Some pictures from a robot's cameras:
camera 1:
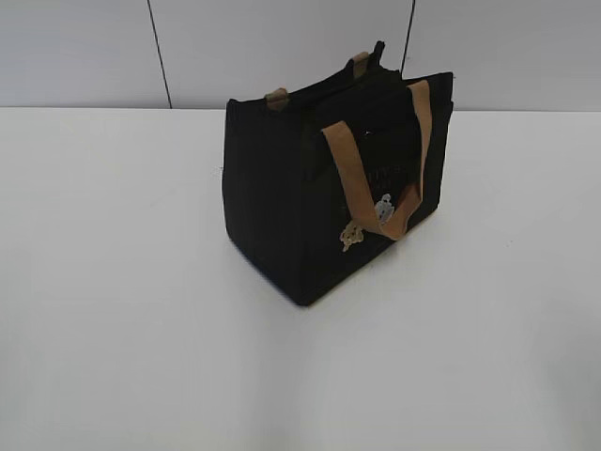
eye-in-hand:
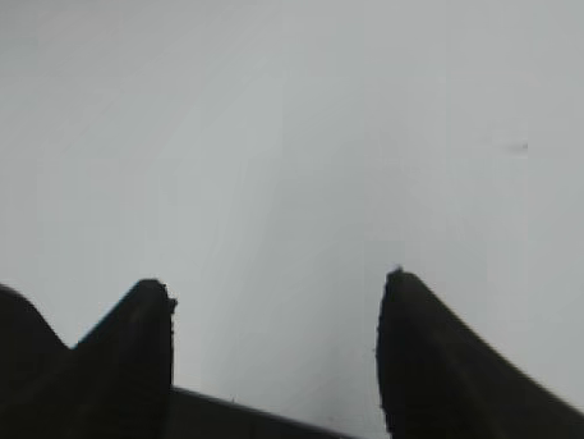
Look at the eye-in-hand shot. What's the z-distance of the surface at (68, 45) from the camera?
Somewhere near 36.8 cm.
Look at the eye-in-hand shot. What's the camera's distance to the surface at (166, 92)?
Looks like 36.2 cm.
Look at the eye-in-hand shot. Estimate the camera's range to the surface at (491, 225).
Roughly 35.0 cm from the viewpoint.
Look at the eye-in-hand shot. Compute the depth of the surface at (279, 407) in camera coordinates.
The surface at (279, 407) sits about 30.9 cm away.
